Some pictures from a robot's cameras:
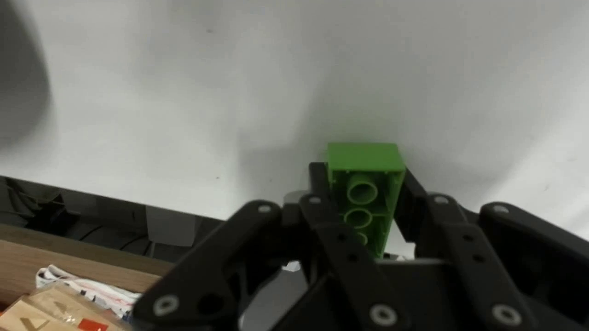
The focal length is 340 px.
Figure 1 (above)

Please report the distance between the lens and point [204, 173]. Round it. Point [204, 173] lies at roughly 19 cm from the camera.
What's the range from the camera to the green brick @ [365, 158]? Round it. From the lens, the green brick @ [365, 158] is about 15 cm away.
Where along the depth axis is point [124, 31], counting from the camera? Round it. Measured from the camera, point [124, 31] is 14 cm away.
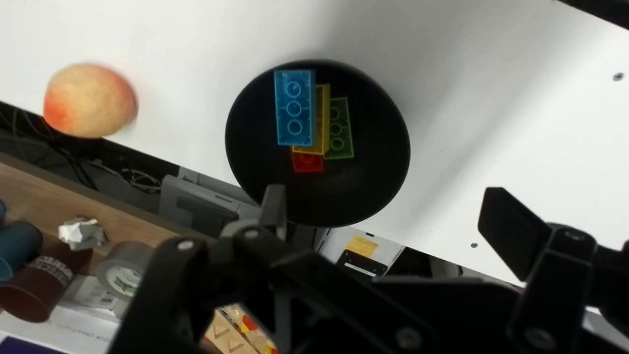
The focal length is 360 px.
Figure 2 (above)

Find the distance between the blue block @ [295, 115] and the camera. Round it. The blue block @ [295, 115] lies at roughly 28 cm from the camera.
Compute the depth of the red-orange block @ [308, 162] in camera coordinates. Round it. The camera sees the red-orange block @ [308, 162] at a depth of 38 cm.
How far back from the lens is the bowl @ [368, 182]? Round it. The distance from the camera to the bowl @ [368, 182] is 39 cm.
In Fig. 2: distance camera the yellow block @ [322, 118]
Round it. As far as I can tell, the yellow block @ [322, 118] is 32 cm from the camera.
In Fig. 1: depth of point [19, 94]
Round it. The estimated depth of point [19, 94] from the camera is 17 cm.
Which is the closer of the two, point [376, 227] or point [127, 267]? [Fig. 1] Between point [376, 227] and point [127, 267], the one closer to the camera is point [376, 227].
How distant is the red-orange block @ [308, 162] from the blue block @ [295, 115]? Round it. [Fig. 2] The Euclidean distance from the blue block @ [295, 115] to the red-orange block @ [308, 162] measures 10 cm.
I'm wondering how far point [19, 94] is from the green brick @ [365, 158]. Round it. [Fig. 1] The green brick @ [365, 158] and point [19, 94] are 17 cm apart.
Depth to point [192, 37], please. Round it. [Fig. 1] The estimated depth of point [192, 37] from the camera is 14 cm.
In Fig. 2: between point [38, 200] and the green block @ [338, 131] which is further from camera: Of the pair point [38, 200] and the green block @ [338, 131], the one farther out is point [38, 200].
